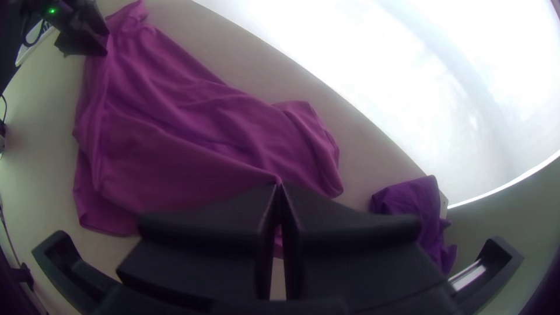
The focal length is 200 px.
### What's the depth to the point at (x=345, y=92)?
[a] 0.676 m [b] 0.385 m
[b] 0.385 m

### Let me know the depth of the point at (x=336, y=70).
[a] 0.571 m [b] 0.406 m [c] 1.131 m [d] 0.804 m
[b] 0.406 m

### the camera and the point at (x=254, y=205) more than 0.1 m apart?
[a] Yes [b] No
[b] No

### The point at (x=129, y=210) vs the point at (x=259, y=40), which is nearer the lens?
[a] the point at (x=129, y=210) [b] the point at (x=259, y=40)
[a] the point at (x=129, y=210)

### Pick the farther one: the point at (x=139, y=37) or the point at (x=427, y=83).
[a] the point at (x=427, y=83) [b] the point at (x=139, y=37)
[a] the point at (x=427, y=83)

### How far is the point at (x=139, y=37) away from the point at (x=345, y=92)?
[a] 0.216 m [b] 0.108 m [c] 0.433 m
[c] 0.433 m

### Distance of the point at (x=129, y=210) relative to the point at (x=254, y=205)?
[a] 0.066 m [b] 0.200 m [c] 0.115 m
[b] 0.200 m

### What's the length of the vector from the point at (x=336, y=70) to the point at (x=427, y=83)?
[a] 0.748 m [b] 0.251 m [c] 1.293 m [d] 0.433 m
[b] 0.251 m

